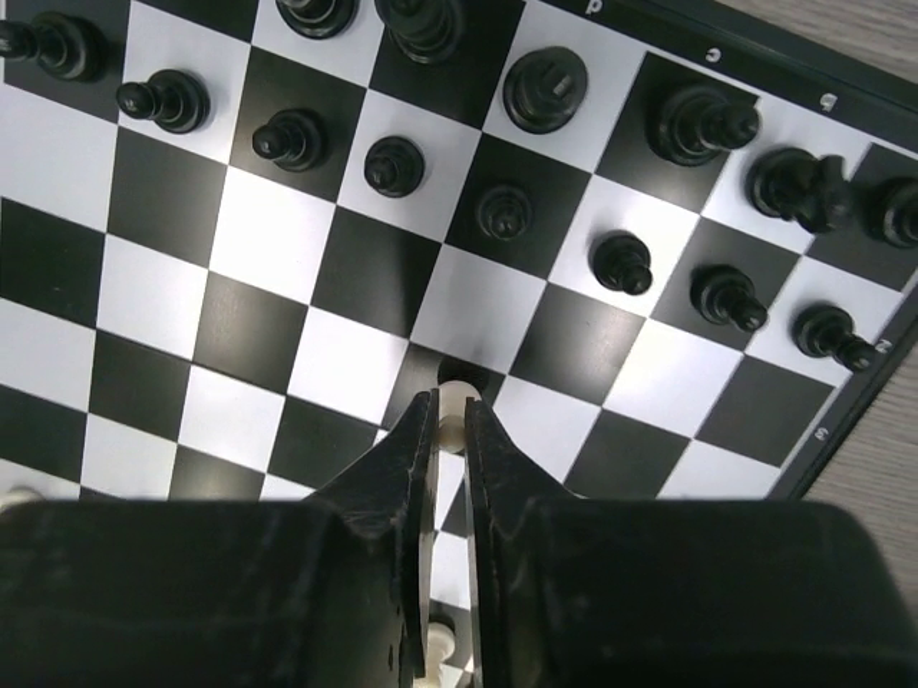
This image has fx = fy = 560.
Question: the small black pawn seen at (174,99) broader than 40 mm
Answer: No.

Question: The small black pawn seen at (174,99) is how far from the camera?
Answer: 5 in.

